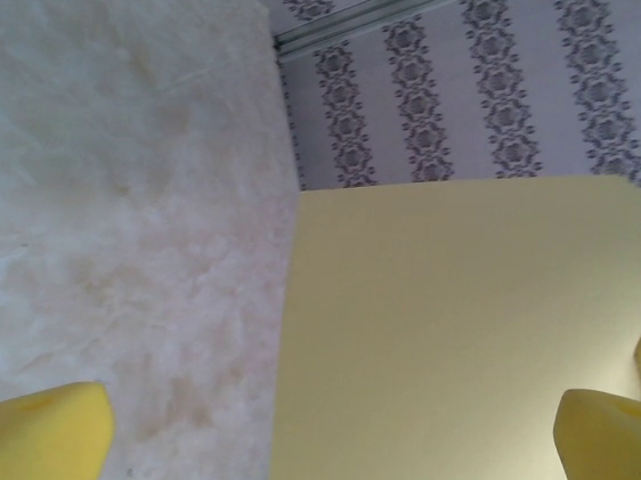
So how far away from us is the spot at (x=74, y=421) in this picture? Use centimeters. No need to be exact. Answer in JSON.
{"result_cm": 8}
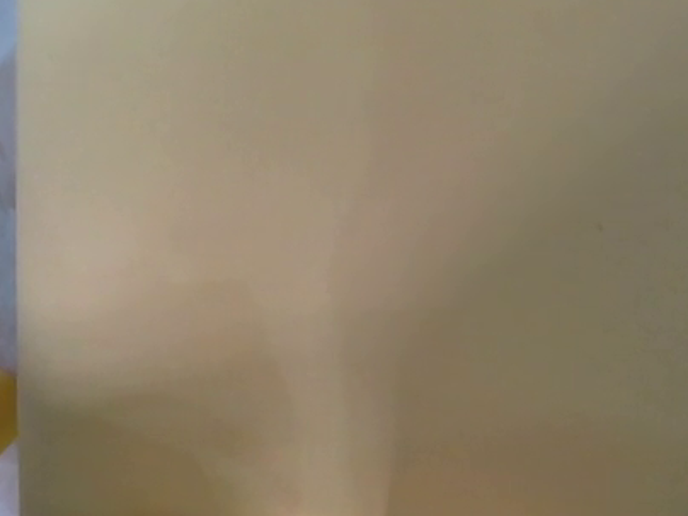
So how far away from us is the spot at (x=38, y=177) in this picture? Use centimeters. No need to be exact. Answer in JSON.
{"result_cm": 12}
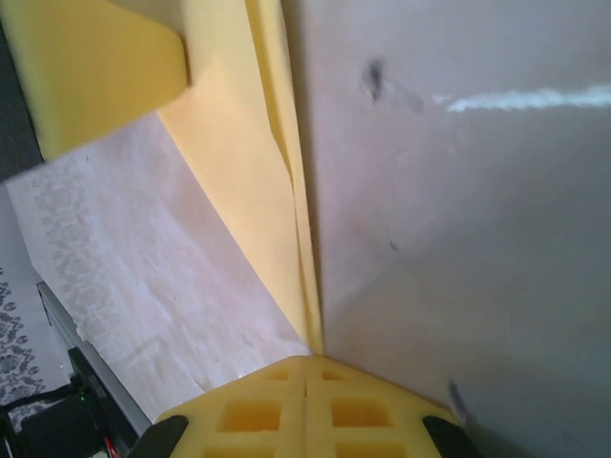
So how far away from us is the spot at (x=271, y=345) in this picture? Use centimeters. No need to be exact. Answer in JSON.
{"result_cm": 11}
